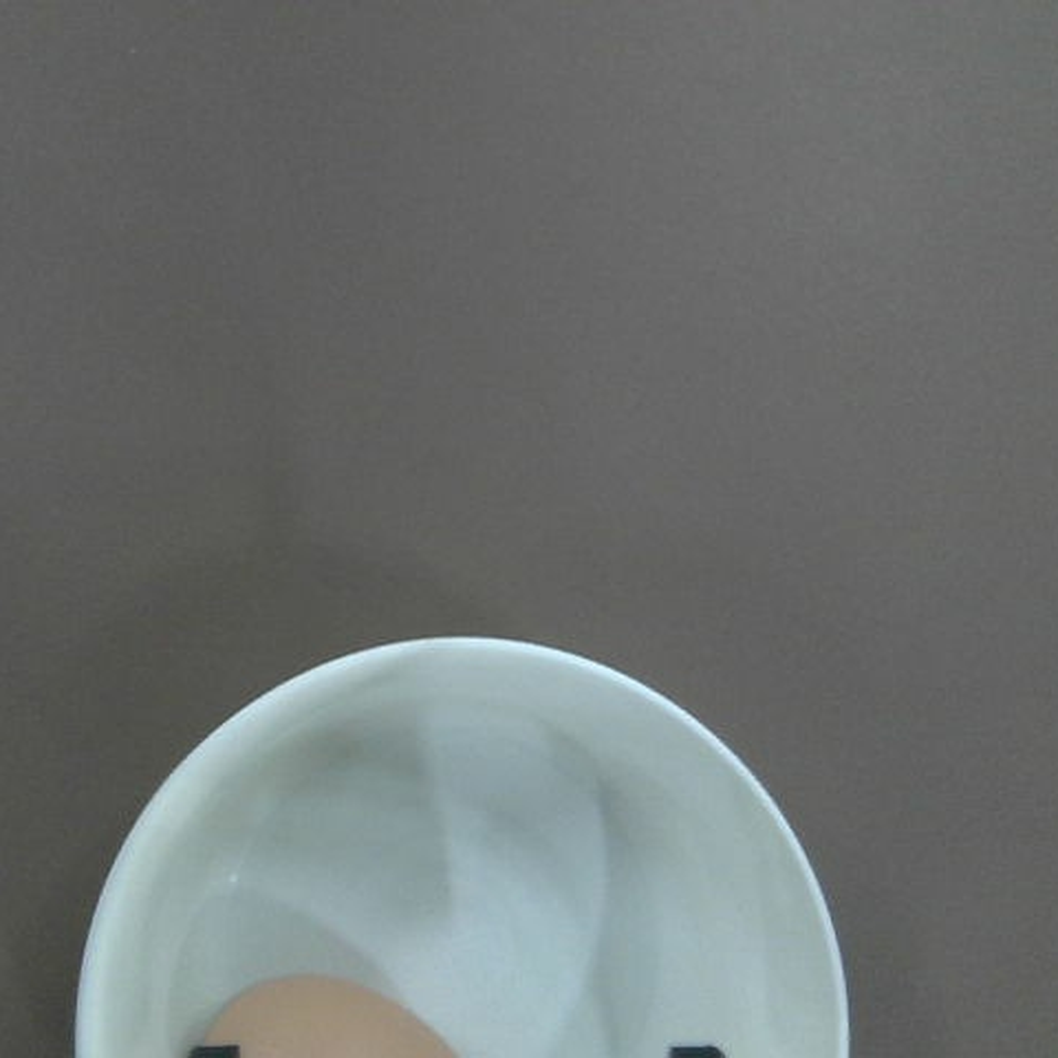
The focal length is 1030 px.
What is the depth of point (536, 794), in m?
0.199
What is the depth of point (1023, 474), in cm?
22.0
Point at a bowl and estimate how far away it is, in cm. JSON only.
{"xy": [486, 832], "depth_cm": 19.9}
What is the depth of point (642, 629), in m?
0.212
